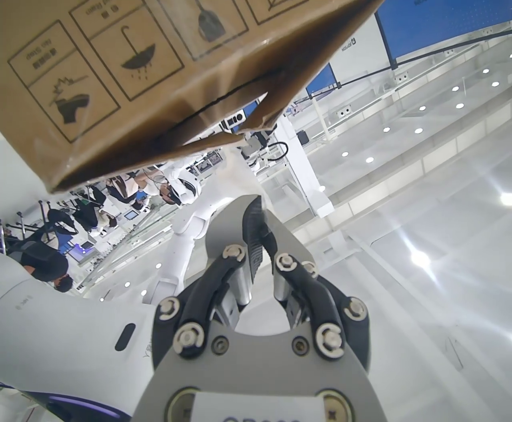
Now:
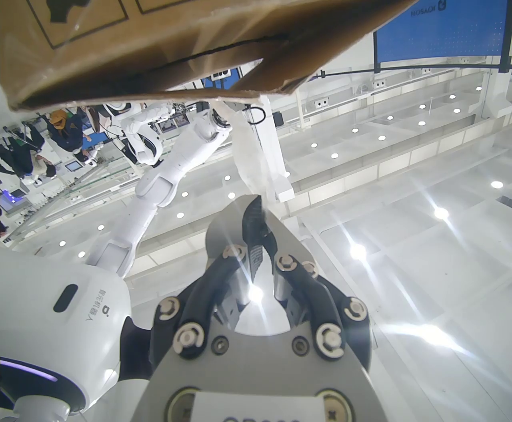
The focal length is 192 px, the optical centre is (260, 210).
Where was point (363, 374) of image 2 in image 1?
on the gripper
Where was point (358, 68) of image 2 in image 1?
[374, 69]
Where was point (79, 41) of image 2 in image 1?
[88, 134]
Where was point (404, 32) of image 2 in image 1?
[412, 23]
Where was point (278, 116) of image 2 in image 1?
[302, 135]
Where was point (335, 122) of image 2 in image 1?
[363, 126]
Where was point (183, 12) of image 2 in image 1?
[161, 90]
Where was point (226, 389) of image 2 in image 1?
on the gripper
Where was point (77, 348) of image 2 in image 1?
[137, 385]
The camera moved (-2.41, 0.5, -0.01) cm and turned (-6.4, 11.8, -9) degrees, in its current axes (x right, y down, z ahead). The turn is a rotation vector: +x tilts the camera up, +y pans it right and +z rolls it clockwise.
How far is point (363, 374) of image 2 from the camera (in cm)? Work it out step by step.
Same point in image 1: it moves with the camera, so can't triangulate
Depth ≈ 5.2 cm
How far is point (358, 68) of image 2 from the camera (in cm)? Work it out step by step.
Same point in image 1: (374, 69)
Lens distortion: too large to triangulate
Depth ≈ 250.9 cm
